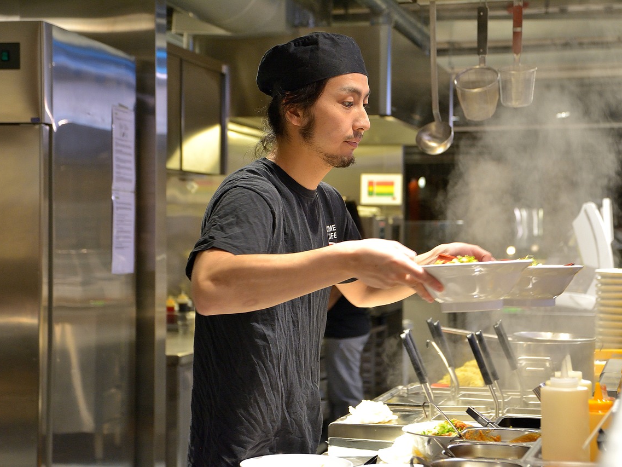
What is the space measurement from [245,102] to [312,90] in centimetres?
307

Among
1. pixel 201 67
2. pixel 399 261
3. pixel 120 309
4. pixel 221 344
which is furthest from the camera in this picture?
pixel 201 67

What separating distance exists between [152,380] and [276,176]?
2104mm

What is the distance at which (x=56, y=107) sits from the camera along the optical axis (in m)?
2.88

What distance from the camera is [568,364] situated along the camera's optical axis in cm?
121

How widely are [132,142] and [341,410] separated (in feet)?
7.76

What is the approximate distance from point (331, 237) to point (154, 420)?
2.02 metres

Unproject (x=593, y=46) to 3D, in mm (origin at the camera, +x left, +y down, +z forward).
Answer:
(-2744, -1819, 7023)

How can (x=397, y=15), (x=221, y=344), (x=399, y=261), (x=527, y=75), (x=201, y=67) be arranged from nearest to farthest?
(x=399, y=261), (x=221, y=344), (x=527, y=75), (x=201, y=67), (x=397, y=15)

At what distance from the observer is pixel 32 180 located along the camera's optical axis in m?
2.83

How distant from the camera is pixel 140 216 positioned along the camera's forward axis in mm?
3547

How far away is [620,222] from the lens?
38.7 feet

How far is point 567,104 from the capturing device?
8.94 m

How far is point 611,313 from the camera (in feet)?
8.17

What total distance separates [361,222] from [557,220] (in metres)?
6.38

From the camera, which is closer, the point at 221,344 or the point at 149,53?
the point at 221,344

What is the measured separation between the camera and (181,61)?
412cm

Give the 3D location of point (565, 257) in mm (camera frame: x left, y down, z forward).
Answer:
(-2455, 232, 6962)

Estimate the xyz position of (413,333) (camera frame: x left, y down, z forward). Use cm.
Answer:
(-81, 78, 568)

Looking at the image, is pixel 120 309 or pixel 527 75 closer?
pixel 527 75

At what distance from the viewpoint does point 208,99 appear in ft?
14.5

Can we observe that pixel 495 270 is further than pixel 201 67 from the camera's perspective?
No

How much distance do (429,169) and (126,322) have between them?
32.1 ft
